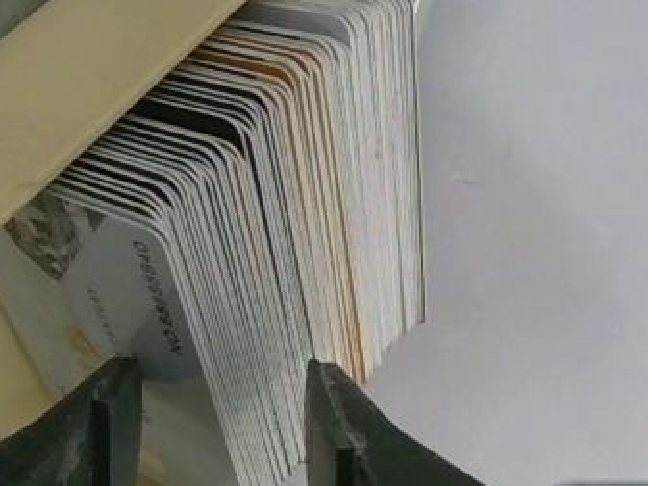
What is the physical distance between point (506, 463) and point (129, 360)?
0.638 ft

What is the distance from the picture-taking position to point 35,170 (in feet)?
0.363

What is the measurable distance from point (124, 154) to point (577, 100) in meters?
0.207

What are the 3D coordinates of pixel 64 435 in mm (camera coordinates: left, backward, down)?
(32, -100, 24)

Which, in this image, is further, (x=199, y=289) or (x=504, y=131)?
(x=504, y=131)

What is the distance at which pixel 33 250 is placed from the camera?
0.134 m

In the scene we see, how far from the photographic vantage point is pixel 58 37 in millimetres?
132

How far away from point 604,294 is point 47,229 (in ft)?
0.685

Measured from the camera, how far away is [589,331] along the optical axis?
0.286 m

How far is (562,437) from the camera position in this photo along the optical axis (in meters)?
0.289

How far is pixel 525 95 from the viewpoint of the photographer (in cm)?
29.9

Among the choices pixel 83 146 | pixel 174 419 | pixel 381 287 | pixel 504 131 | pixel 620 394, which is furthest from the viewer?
pixel 504 131

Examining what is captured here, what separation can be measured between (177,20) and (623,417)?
0.214m

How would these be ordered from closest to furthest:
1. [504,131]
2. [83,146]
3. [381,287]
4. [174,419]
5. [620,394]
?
[83,146] → [174,419] → [381,287] → [620,394] → [504,131]

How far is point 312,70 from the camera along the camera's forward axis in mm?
132

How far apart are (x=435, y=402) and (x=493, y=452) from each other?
0.027m

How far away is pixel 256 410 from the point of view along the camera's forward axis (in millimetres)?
148

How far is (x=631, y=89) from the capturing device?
0.282 metres

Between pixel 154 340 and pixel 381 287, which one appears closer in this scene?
pixel 154 340

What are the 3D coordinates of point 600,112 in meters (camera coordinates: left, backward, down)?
(-0.091, -0.287, -0.043)

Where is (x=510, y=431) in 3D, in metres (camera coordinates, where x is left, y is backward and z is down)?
(-0.065, -0.299, 0.067)

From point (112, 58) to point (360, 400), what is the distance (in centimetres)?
6.2
